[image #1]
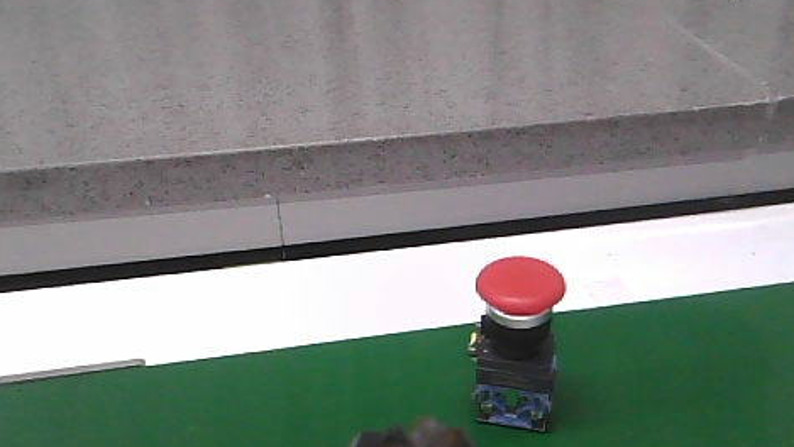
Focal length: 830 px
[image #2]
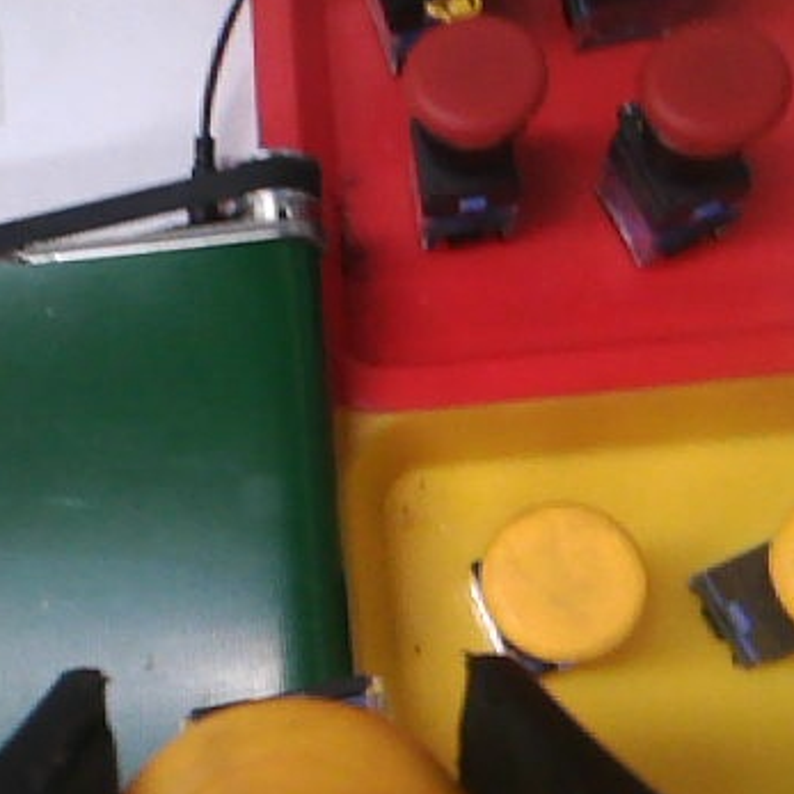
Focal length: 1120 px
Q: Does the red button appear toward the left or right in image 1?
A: Right.
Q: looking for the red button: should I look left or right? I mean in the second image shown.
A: Right.
